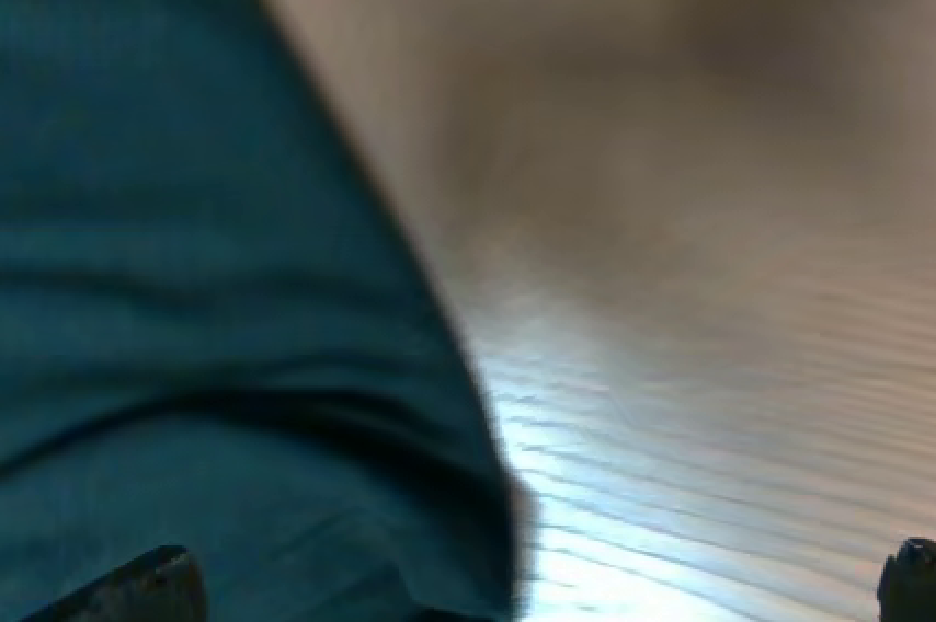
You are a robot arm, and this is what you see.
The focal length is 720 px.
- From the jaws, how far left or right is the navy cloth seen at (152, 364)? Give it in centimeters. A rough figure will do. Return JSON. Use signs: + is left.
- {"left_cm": 12}
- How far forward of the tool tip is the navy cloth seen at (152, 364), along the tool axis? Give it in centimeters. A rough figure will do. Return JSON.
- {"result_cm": 11}
